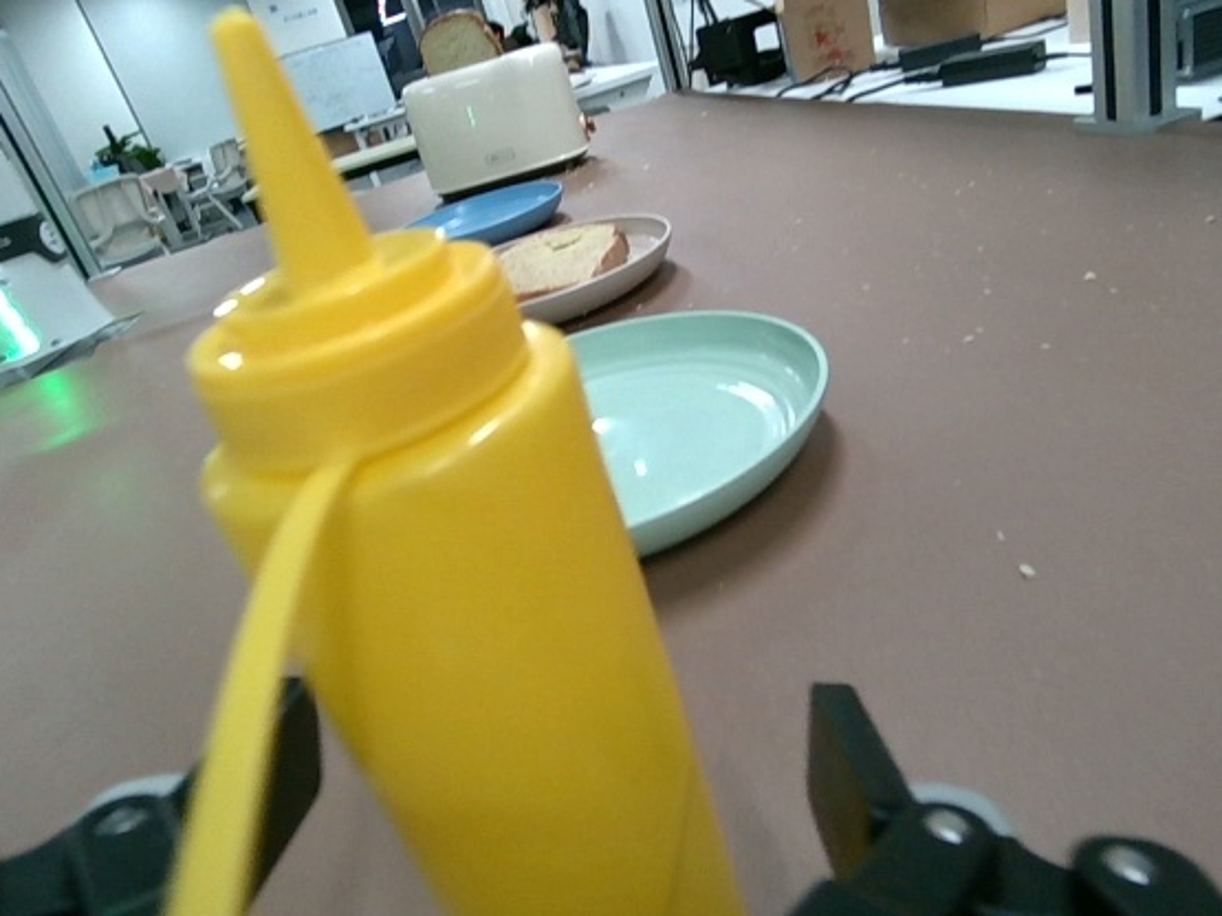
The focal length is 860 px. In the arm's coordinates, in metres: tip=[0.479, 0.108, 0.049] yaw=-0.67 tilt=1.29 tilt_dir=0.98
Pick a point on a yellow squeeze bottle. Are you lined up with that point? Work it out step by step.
Yellow squeeze bottle: pixel (448, 586)
Spot straight below the gripper: (650, 891)
Offset right in the picture ≈ 0.011 m, ignoring height (the point only appears left of the landing spot because of the viewpoint)
Offset up in the picture ≈ -0.056 m, ignoring height (the point only appears above the landing spot because of the viewpoint)
Picture right, in the arm's axes = (cos(yaw), sin(yaw)) = (cos(-0.67), sin(-0.67)) = (0.784, -0.621)
Picture up, in the arm's axes = (-sin(yaw), cos(yaw)) = (0.621, 0.784)
Move = offset right × picture right + offset up × picture up = 0.011 × (0.784, -0.621) + (-0.056) × (0.621, 0.784) = (-0.026, -0.051) m
Goal = tip + move = (0.479, 0.108) + (-0.026, -0.051) = (0.453, 0.057) m
Length of the move = √((-0.026)² + (-0.051)²) = 0.057 m
Lined up (within 0.02 m)? 0.057 ≥ 0.02, so no
